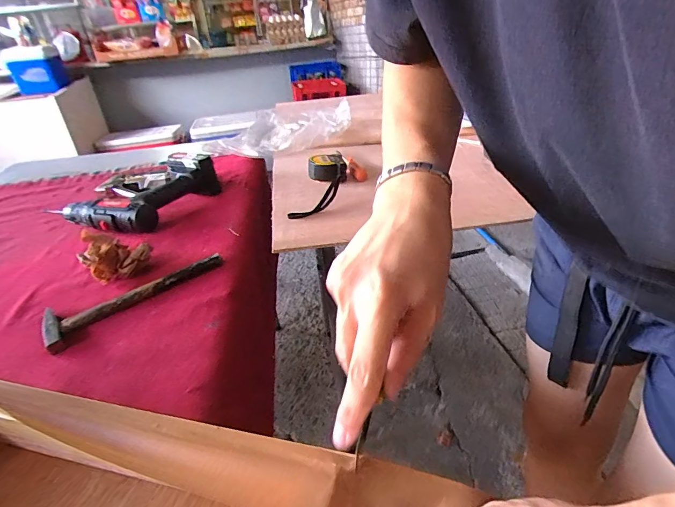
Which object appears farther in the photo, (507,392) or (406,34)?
(507,392)

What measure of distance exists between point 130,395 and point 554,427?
1.686 ft

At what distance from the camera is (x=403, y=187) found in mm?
275

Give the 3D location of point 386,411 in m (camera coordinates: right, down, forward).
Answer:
(0.141, 0.452, 1.104)

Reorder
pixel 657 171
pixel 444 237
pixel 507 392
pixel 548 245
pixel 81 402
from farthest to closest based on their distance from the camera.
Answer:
pixel 507 392
pixel 548 245
pixel 81 402
pixel 444 237
pixel 657 171

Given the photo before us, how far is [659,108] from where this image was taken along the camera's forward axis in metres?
0.18

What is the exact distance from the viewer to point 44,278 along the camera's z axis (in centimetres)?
54.1

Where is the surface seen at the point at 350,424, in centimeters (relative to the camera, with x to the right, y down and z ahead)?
(0.7, 10.0, 22.5)

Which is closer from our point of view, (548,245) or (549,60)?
(549,60)

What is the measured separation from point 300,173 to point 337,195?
0.473ft

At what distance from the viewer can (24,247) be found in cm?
63.9

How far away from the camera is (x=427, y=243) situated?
0.794ft

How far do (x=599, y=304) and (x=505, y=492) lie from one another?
2.446ft

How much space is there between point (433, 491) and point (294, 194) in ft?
1.70

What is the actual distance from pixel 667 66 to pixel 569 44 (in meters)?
0.05

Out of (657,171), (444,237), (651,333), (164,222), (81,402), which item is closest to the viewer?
(657,171)

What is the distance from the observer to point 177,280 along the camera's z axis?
1.599ft

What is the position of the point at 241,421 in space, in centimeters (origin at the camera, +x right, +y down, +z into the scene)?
(-8.6, 15.0, 34.4)

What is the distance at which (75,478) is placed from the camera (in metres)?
0.27

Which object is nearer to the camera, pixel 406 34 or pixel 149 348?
pixel 406 34

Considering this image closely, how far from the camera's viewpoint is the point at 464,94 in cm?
28.7

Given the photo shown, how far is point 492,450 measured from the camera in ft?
3.31

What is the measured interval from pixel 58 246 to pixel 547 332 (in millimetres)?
739
